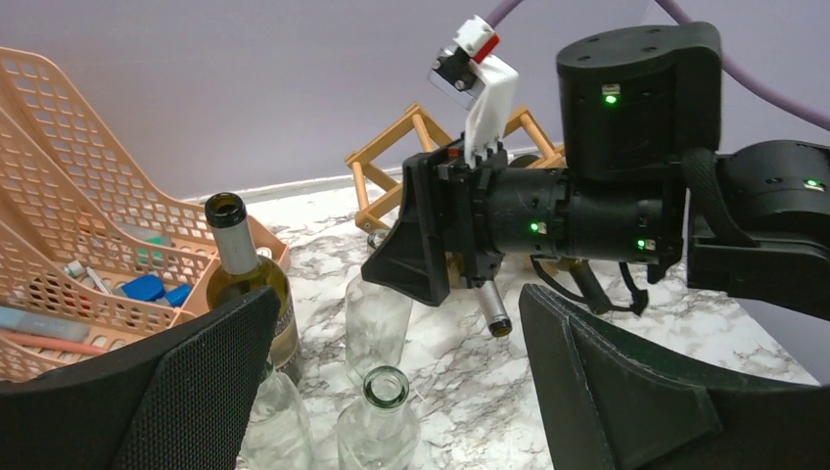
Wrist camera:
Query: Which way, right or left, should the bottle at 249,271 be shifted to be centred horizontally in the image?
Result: right
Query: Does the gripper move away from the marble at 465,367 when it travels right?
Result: no
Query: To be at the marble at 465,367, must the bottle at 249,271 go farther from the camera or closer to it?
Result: farther
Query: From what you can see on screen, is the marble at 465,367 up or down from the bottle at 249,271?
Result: down
